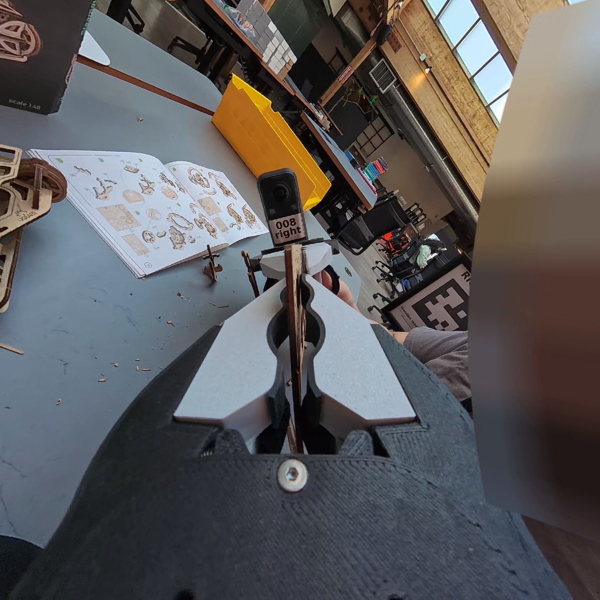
Query: Judging by depth only, is the spot at [357, 474] nearer to the viewer than the spot at [305, 185]? Return a boolean.
Result: True
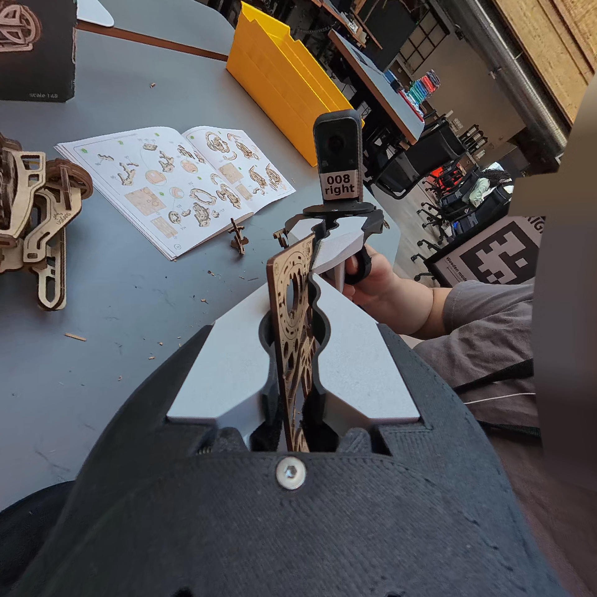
Query: Judging by depth only, is the spot at [70, 388] nearer to the viewer than the spot at [507, 297]? Return a boolean.
Result: True
